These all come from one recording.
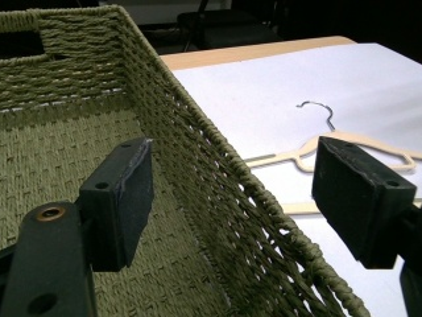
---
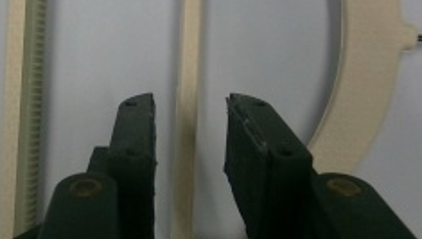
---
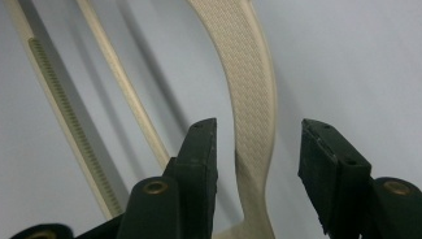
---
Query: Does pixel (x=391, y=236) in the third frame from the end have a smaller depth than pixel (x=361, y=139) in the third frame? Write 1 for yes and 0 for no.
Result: 1
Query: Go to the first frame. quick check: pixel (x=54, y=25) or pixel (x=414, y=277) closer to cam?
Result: pixel (x=414, y=277)
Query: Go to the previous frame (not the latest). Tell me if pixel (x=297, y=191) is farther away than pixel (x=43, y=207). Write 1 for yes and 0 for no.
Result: 0
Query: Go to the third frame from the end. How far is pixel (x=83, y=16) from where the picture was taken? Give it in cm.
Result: 32.0
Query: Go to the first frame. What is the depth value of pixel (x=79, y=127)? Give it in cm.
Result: 34.4
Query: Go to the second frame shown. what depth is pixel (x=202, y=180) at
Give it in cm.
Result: 11.3
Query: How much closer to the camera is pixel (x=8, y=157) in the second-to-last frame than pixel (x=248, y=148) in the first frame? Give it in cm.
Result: 23.2
